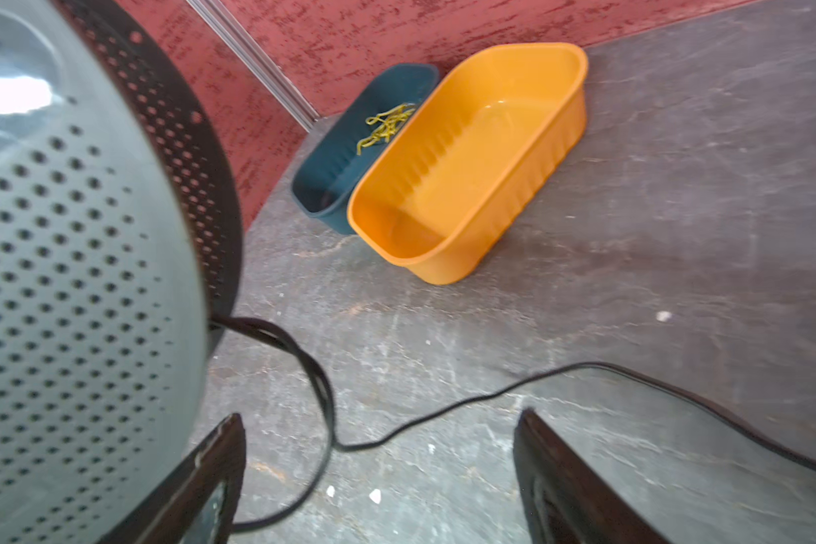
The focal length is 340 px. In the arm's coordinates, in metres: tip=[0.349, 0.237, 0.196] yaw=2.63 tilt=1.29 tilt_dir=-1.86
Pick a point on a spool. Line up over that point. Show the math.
Spool: at (32, 262)
Spot straight below the gripper: (554, 509)
Offset right in the picture ≈ -0.035 m
Offset up in the picture ≈ 0.022 m
Picture right, in the arm's axes = (cos(yaw), sin(yaw)) = (cos(2.63), sin(2.63)) = (-0.872, 0.490)
Picture up, in the arm's axes = (-sin(yaw), cos(yaw)) = (-0.490, -0.872)
Move = offset right * picture right + offset up * picture up = -0.035 * (-0.872, 0.490) + 0.022 * (-0.490, -0.872) = (0.020, -0.036) m
Target = tip + move = (0.349, 0.237) + (0.020, -0.036) = (0.369, 0.201) m
Length of the move = sqrt(0.020^2 + (-0.036)^2) = 0.041 m
Lined up already (within 0.02 m)? 0.041 >= 0.02, so no
